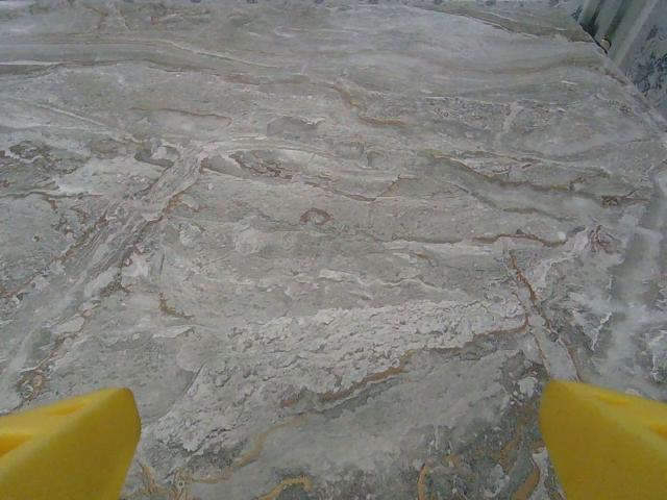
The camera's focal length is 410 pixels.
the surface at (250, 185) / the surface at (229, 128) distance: 0.055 m
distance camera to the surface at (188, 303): 0.175 m
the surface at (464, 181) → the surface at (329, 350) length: 0.125 m
